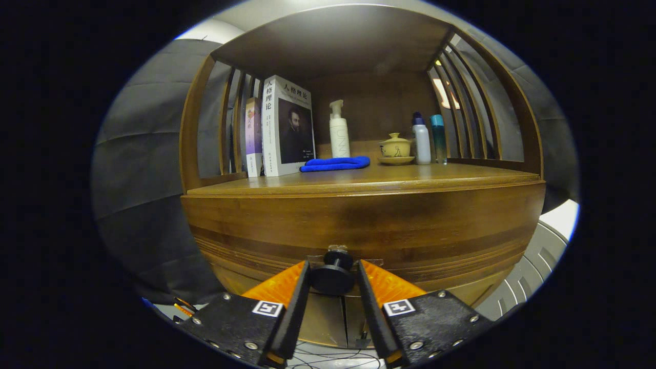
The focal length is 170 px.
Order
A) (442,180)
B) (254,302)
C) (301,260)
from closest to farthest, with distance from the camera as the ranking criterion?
(254,302)
(442,180)
(301,260)

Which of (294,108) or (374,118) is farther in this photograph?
(374,118)

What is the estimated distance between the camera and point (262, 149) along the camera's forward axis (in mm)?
335

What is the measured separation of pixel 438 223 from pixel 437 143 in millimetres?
320

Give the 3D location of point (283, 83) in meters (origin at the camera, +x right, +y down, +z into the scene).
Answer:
(-0.116, -0.293, 0.306)

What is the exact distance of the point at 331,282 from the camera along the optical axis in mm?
119

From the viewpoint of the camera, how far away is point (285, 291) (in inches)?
3.45

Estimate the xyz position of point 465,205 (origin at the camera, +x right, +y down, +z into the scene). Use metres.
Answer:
(0.122, 0.015, 0.118)

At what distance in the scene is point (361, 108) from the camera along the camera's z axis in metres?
0.449

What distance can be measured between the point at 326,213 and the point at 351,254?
5.2 centimetres

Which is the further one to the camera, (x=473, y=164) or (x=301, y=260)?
(x=473, y=164)

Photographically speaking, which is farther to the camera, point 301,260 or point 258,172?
point 258,172

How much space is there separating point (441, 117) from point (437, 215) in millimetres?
353

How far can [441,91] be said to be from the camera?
0.316 meters

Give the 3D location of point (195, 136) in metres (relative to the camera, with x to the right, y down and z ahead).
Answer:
(-0.252, -0.116, 0.214)

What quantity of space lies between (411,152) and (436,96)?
0.851 ft

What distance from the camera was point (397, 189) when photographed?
0.135 metres

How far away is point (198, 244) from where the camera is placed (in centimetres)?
22.2

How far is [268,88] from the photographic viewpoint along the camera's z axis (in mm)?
289

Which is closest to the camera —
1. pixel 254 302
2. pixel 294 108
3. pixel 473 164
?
pixel 254 302

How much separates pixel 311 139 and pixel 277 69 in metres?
0.295

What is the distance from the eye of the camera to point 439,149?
343mm

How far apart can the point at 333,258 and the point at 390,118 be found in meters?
0.467
